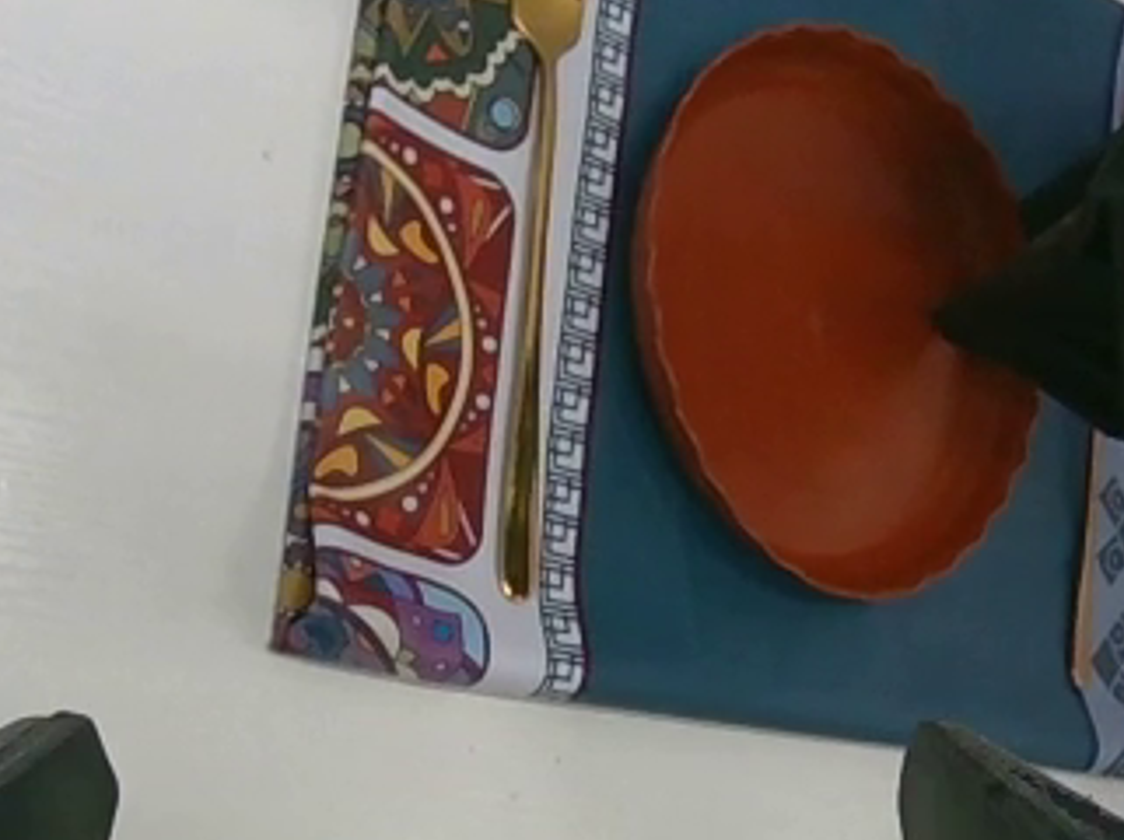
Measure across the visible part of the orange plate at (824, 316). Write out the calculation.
True span ≈ 17.7 cm
Edge pixels: (804, 24), (861, 599)
Apparent span = sqrt((861 - 804)^2 + (599 - 24)^2) = 578 px
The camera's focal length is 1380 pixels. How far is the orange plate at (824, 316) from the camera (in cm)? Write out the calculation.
Distance = focal length * true span / apparent span = 1380 * 17.7 / 578 = 42.3 cm
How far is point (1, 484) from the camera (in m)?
0.30
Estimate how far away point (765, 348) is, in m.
0.42
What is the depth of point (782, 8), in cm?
43.1
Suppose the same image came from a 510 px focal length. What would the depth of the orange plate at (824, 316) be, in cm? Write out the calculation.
Distance = focal length * true span / apparent span = 510 * 17.7 / 578 = 15.6 cm
